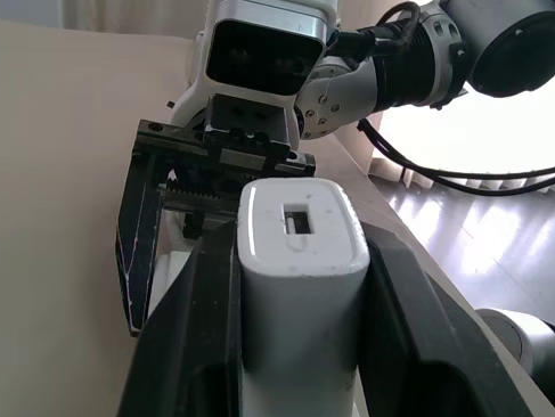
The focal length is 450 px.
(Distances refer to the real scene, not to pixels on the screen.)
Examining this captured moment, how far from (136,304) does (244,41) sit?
9.7cm

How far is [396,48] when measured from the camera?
287 mm

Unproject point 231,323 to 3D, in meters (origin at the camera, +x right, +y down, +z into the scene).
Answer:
(-0.006, 0.016, 0.063)

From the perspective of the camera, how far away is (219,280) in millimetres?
72

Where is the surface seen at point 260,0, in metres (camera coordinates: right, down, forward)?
(-0.006, -0.072, 0.154)

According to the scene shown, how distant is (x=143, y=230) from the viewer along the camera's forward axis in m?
0.157

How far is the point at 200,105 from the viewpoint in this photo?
7.37 inches

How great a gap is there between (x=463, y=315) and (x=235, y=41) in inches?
4.87

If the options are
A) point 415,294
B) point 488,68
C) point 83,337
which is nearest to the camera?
point 415,294

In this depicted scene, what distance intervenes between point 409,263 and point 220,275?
32 mm

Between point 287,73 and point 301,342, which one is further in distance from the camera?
point 287,73

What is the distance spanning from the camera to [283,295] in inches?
2.91

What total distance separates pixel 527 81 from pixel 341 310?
28.0cm

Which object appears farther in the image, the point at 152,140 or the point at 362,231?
the point at 152,140

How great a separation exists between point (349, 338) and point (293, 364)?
11 millimetres

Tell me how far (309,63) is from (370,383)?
12.3 cm

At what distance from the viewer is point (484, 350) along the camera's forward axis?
0.064 m

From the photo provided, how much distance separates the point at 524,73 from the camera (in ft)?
0.946

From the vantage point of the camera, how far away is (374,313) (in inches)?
2.94

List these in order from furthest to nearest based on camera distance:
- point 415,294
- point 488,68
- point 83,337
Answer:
point 488,68, point 83,337, point 415,294

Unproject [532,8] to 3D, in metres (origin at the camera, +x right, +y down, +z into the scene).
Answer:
(0.147, -0.116, 0.264)

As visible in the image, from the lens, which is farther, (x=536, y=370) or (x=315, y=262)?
(x=536, y=370)

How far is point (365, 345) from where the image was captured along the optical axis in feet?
0.259
